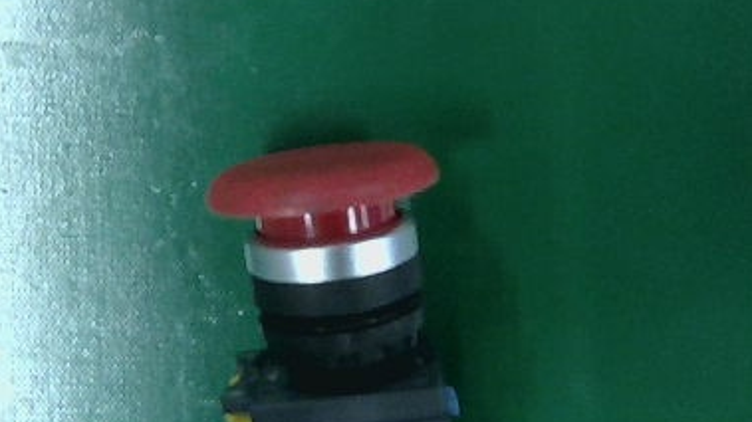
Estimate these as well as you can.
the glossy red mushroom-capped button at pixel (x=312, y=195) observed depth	15.3cm
